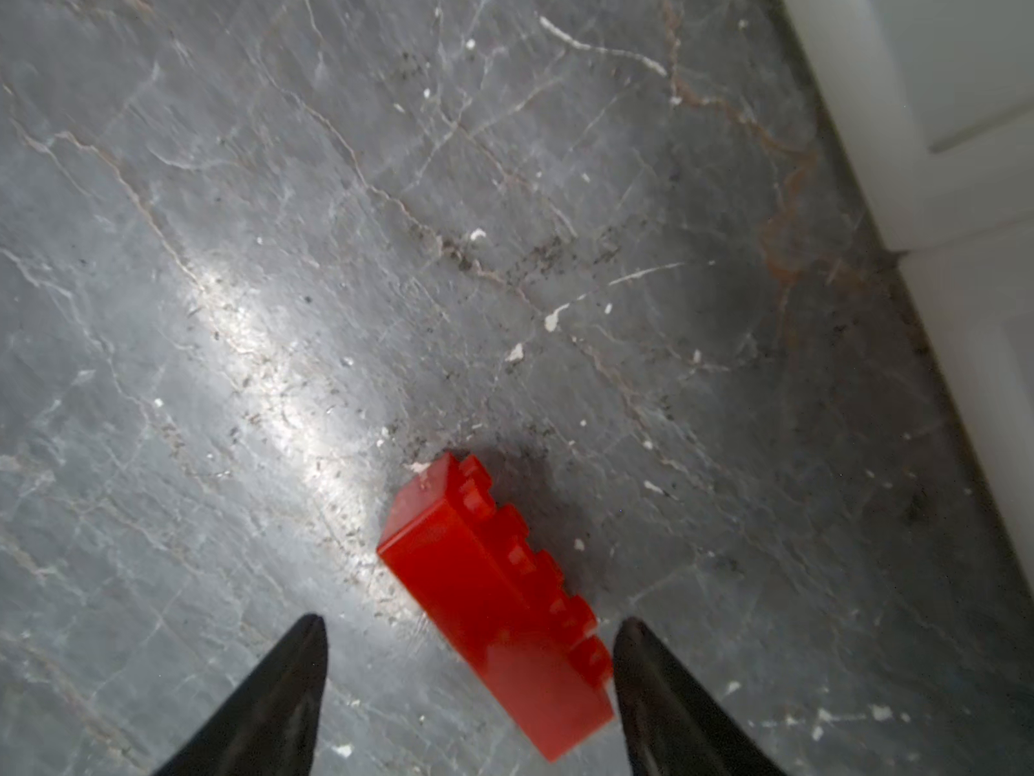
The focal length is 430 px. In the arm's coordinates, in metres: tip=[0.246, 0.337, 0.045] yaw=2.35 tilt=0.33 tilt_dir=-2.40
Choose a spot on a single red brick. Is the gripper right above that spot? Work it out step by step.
Single red brick: at (496, 605)
Spot straight below the gripper: (483, 637)
Offset right in the image ≈ 0.003 m
Offset up in the image ≈ 0.009 m
Image right, in the arm's axes = (cos(yaw), sin(yaw)) = (cos(2.35), sin(2.35)) = (-0.703, 0.711)
Image up, in the arm's axes = (-sin(yaw), cos(yaw)) = (-0.711, -0.703)
Move = offset right × image right + offset up × image up = 0.003 × (-0.703, 0.711) + 0.009 × (-0.711, -0.703) = (-0.009, -0.004) m
Target = tip + move = (0.246, 0.337) + (-0.009, -0.004) = (0.237, 0.333) m
Length of the move = √((-0.009)² + (-0.004)²) = 0.010 m
Lined up (within 0.02 m)? 0.010 < 0.02, so yes
